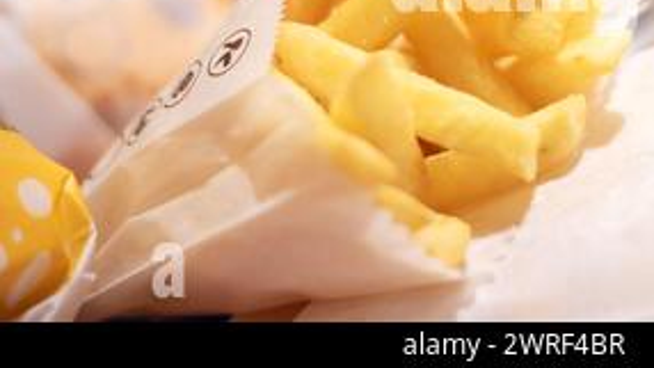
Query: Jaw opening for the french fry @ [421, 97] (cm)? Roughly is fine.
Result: 1 cm, roughly.
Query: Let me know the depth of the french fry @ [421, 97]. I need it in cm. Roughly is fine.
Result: 43 cm.
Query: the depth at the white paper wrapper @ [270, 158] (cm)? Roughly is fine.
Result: 42 cm.
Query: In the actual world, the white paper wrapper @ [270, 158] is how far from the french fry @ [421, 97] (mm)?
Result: Best guess: 33 mm.
